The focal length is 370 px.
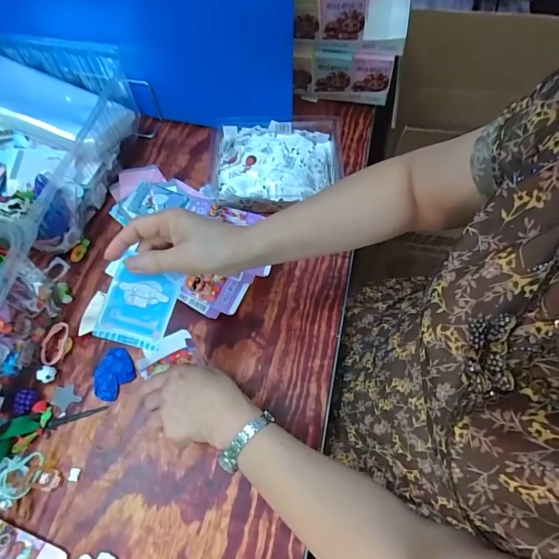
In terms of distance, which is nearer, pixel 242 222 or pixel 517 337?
pixel 517 337

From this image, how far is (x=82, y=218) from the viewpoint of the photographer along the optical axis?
0.583 metres

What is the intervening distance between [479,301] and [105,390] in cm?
45.2

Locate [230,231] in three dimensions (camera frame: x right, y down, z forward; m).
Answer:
(-0.048, -0.048, 0.368)

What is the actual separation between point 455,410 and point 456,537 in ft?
0.317

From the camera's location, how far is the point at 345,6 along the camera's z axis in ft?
1.872

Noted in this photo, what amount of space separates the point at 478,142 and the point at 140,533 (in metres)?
0.523

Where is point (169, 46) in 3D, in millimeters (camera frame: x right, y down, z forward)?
(-220, -465, 743)

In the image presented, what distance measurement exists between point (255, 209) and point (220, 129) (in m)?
0.159

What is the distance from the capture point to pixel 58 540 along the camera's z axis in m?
0.417

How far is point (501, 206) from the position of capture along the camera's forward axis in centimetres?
26.2

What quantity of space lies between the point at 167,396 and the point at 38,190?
1.173 ft

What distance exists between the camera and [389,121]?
761 millimetres

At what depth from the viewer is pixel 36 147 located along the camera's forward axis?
1.873 ft

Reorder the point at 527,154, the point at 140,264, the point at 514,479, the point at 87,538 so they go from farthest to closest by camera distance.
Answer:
the point at 87,538 > the point at 140,264 > the point at 527,154 > the point at 514,479

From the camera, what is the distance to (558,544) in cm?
18.0

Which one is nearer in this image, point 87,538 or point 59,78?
point 87,538

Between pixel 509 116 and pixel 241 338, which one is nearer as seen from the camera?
pixel 509 116

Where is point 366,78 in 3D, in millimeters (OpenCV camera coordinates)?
(155, -356, 659)

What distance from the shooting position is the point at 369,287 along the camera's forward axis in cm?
58.3

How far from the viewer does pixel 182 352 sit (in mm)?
485

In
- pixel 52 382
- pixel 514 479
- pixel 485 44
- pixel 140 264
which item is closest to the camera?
pixel 514 479

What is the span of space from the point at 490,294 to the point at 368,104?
1.882 ft
